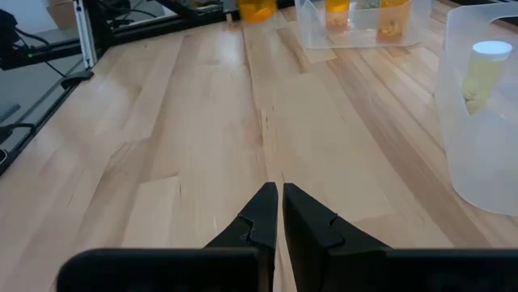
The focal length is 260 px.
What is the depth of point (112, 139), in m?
0.35
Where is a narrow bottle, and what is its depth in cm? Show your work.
Pixel: (338, 23)
Edges: (325, 16), (347, 16)
Apparent size = 347 − 325 = 22 px
Real size ≈ 3.2 cm
Depth = focal length × real size ÷ apparent size = 260 × 3.2 ÷ 22 = 37.8 cm
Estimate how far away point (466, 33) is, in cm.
26.4
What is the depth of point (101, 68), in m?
0.55
